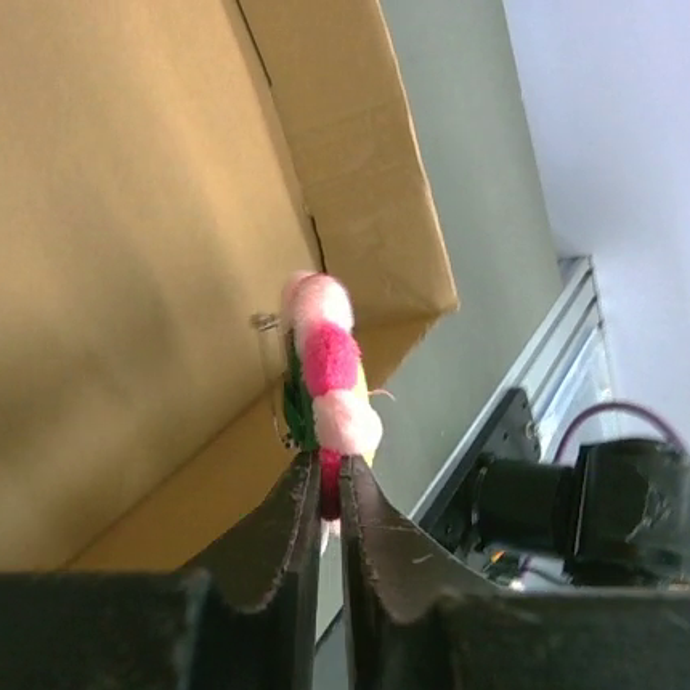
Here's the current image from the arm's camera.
To bring the tool in line with the box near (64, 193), nudge it left.
Counting only the direction the gripper points, the box is ahead of the jaw tips by 4 inches.
